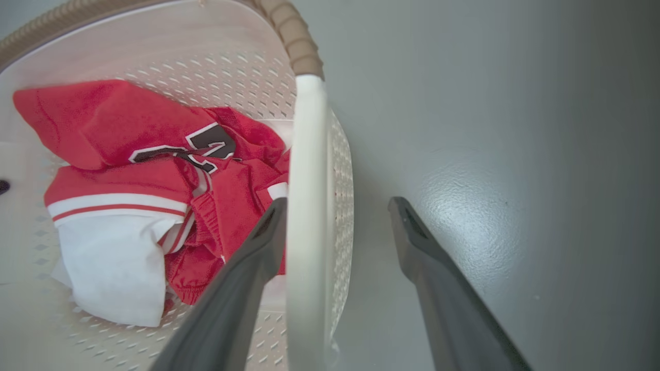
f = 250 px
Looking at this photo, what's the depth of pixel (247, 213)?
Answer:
I'd say 20.2 centimeters.
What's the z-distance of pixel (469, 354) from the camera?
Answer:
Approximately 5.5 centimeters.
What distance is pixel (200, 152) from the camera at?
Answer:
Approximately 21.4 centimeters.
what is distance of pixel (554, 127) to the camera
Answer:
Maybe 19.7 centimeters.
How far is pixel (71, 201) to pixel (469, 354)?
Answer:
26.3 centimeters or so.
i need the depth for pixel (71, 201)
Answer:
That's 18.3 centimeters.
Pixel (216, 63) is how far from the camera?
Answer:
Its depth is about 15.4 centimeters.
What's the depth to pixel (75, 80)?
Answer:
Looks like 17.1 centimeters.
